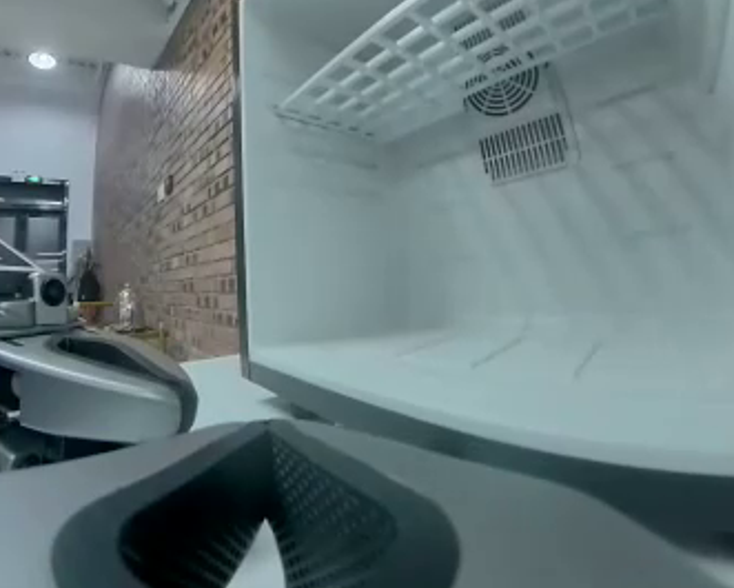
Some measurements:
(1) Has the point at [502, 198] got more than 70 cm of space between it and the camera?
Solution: no
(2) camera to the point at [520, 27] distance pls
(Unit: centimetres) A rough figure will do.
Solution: 20 cm
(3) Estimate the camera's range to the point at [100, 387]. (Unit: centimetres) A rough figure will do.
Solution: 9 cm
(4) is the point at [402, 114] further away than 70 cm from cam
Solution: no
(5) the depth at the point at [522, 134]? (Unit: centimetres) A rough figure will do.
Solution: 30 cm
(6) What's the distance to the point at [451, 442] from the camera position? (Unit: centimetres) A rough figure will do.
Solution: 17 cm
